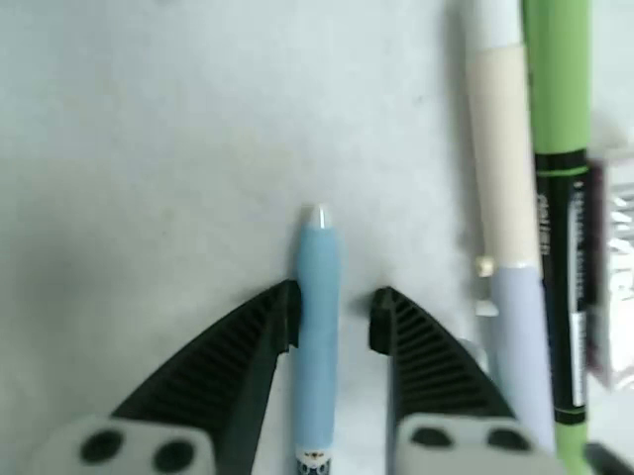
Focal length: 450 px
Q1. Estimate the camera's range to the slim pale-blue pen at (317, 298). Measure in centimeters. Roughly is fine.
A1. 13 cm

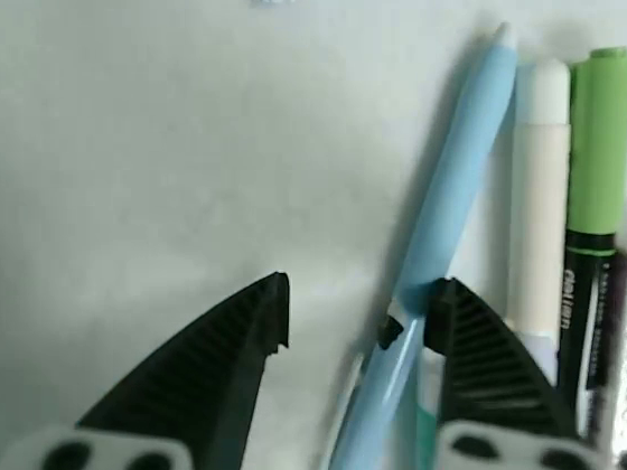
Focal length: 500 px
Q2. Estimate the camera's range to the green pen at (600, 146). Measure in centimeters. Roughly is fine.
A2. 14 cm

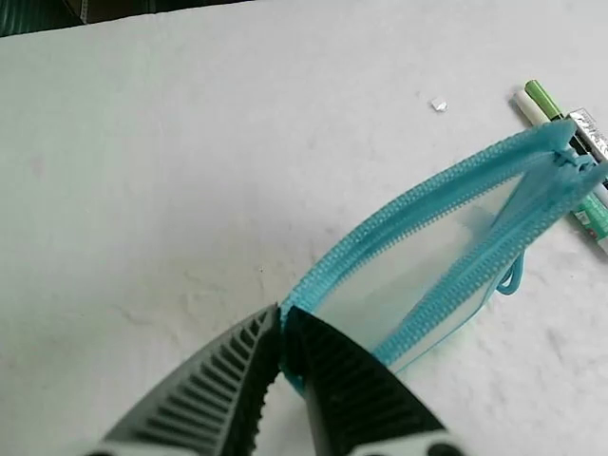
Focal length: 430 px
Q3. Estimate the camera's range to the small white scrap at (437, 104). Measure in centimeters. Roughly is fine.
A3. 36 cm

